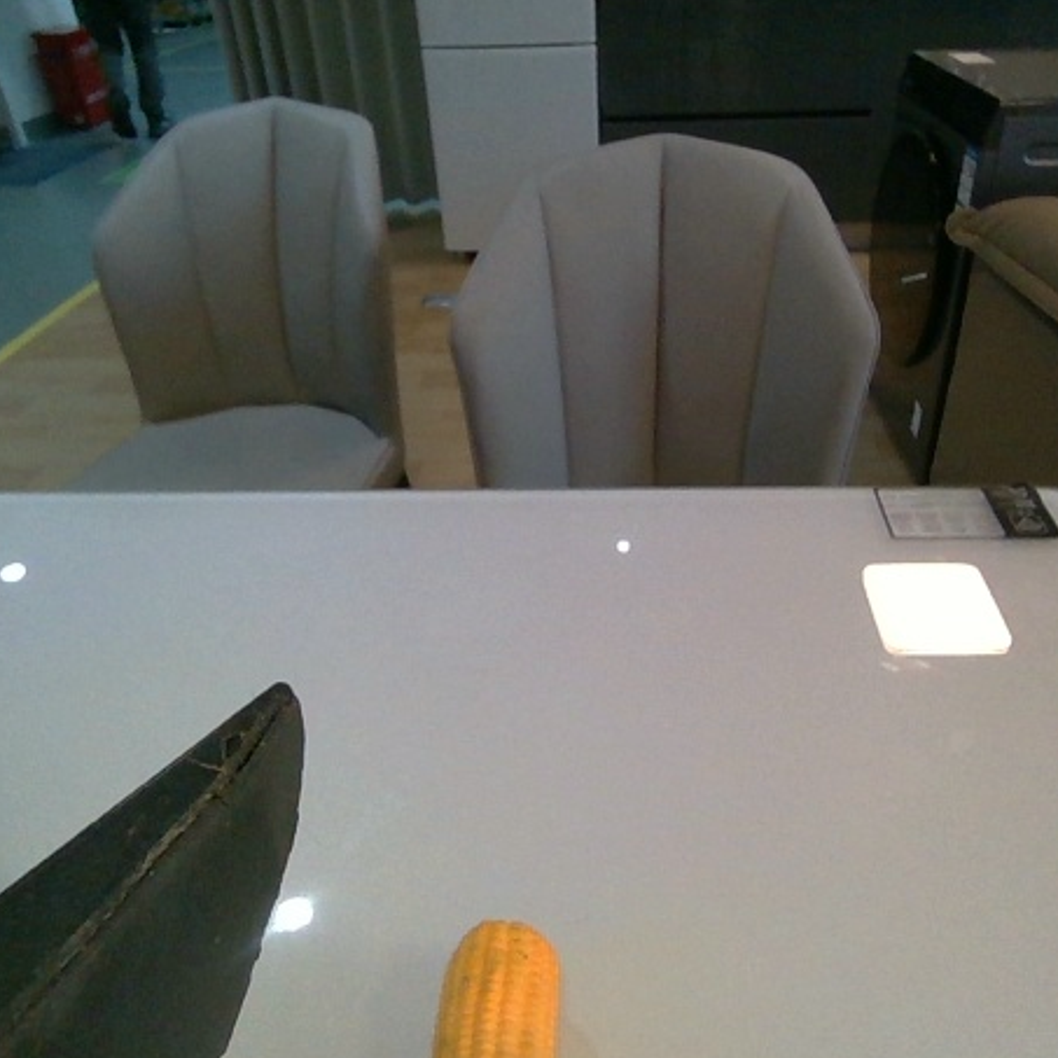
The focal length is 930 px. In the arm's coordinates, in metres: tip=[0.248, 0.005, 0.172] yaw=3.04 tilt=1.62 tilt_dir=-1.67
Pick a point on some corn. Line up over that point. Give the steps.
Corn: at (496, 998)
Spot straight below the gripper: below the image
Gap right in the image ~ -0.061 m
Gap up in the image ~ 0.158 m
Image right, in the arm's axes = (cos(yaw), sin(yaw)) = (cos(3.04), sin(3.04)) = (-0.995, 0.101)
Image up, in the arm's axes = (-sin(yaw), cos(yaw)) = (-0.101, -0.995)
Move = gap right * image right + gap up * image up = -0.061 * (-0.995, 0.101) + 0.158 * (-0.101, -0.995) = (0.045, -0.163) m
Goal = tip + move = (0.248, 0.005) + (0.045, -0.163) = (0.293, -0.158) m
Length of the move = sqrt(0.045**2 + (-0.163)**2) = 0.169 m
Lined up before the move (within 0.02 m)? 0.169 >= 0.02, so no
